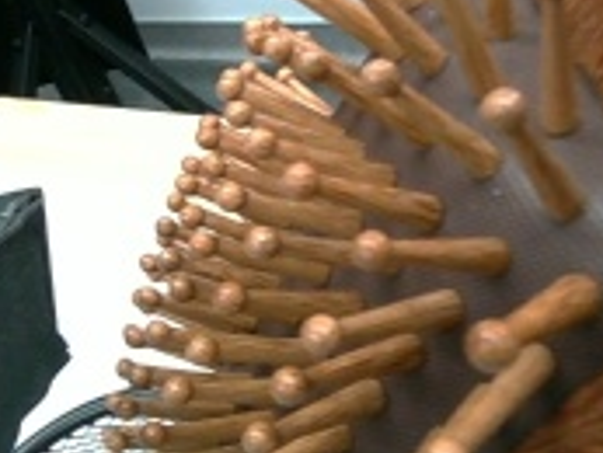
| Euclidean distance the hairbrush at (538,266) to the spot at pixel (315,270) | 24mm |
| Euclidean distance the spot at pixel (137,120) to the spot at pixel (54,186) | 83mm |
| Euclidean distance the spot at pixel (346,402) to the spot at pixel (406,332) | 9mm |
